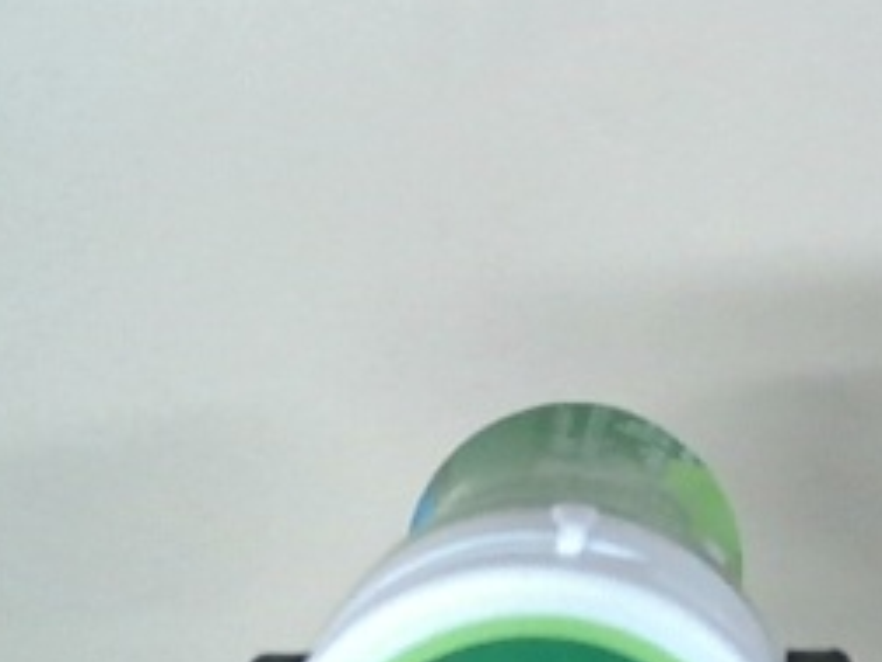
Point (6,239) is 0.000 meters above the table.
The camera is 0.332 meters above the table.
